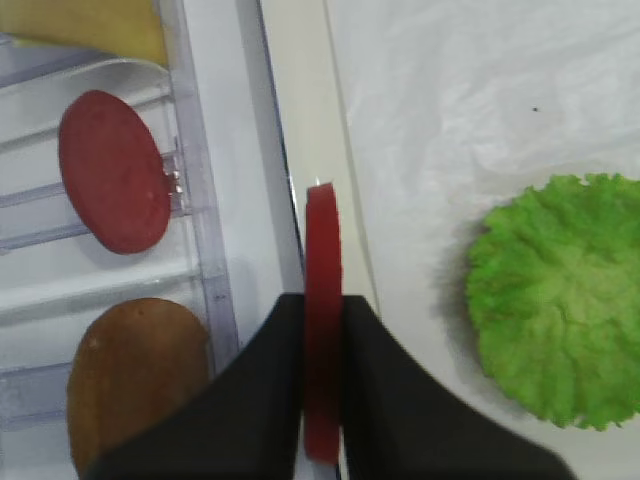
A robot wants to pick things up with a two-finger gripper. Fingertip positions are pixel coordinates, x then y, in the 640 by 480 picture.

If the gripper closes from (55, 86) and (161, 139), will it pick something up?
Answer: No

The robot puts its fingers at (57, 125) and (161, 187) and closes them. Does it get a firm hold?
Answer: Yes

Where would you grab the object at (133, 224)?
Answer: [[67, 216], [152, 110]]

